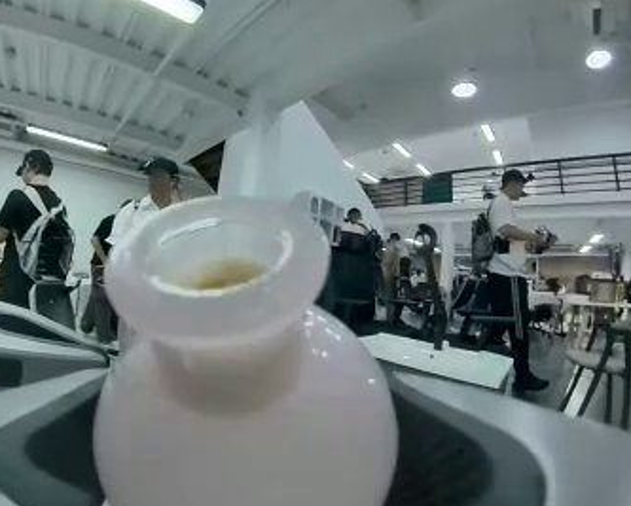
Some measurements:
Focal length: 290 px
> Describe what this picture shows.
A pale pinkish-white vase with a flared rim is seen up close between grey gripper parts, with several people, some wearing caps and backpacks, in a large white indoor hall behind it.
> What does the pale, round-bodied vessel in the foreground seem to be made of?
Glass or glazed ceramic
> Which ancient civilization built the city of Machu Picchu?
The Inca
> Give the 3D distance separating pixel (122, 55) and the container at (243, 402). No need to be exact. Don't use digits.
Two hundred eighty-eight centimetres.
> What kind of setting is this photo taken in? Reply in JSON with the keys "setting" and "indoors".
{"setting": "large open workspace with people, tables and an upper level with a railing", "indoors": true}
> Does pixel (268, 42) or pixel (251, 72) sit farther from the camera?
Pixel (251, 72).
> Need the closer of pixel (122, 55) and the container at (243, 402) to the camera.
The container at (243, 402).
